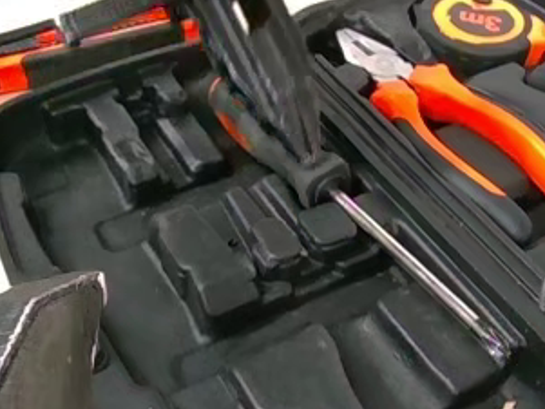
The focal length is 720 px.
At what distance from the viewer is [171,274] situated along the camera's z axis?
258mm

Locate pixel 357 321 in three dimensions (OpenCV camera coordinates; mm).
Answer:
(29, 40, 245)

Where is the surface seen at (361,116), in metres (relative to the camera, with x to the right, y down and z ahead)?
(0.036, -0.035, 0.297)

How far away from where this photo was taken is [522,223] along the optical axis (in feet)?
0.85

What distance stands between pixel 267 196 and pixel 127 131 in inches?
2.60

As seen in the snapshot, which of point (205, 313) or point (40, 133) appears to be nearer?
point (205, 313)

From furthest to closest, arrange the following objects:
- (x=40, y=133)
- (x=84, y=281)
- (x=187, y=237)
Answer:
(x=40, y=133), (x=187, y=237), (x=84, y=281)

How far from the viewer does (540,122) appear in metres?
0.30

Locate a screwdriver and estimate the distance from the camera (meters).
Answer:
[431,275], 0.246 meters

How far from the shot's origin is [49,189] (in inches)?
11.65

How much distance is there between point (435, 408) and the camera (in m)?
0.22

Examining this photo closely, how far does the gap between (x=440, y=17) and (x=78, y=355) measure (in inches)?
11.82

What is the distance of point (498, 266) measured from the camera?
24.3 centimetres

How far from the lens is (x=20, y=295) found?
8.0 cm

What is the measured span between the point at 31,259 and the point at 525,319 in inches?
6.54

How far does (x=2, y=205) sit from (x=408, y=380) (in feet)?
0.52

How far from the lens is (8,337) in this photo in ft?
0.23

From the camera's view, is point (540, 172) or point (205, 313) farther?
point (540, 172)
